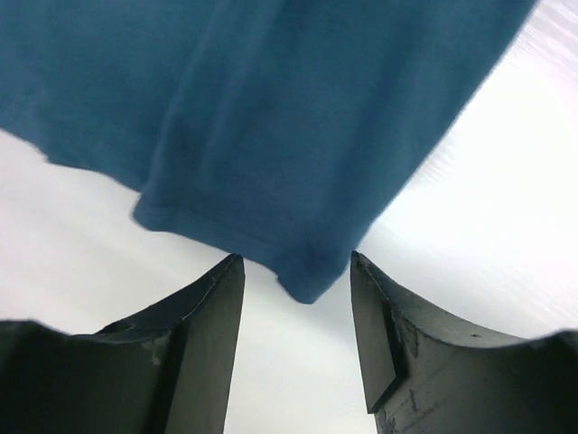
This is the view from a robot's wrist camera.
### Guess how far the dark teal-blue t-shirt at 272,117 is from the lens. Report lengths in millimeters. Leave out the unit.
162

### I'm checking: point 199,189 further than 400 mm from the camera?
Nope.

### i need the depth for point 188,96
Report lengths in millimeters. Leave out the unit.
166

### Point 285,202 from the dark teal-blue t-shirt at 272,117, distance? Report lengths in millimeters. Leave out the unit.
43

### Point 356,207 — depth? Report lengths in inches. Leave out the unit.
6.7

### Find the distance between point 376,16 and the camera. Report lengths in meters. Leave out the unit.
0.133

